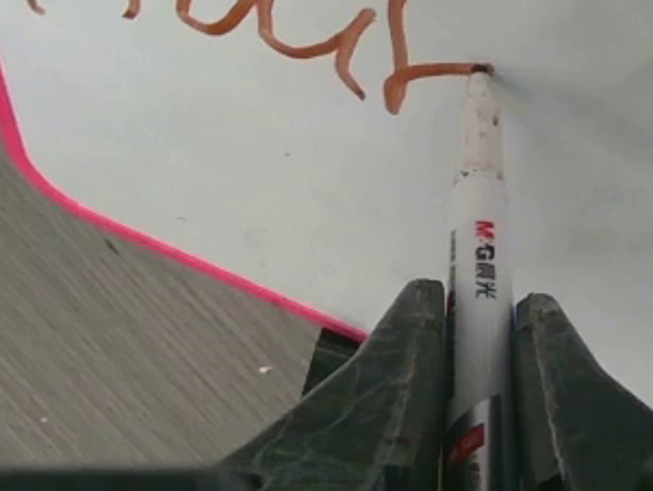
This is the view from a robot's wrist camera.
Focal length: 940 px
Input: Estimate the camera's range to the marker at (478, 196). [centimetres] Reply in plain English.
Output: Approximately 14.8 centimeters.
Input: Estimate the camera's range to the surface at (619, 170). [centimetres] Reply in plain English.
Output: Approximately 18.9 centimeters.
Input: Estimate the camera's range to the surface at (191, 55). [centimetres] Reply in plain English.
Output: Approximately 22.0 centimeters.
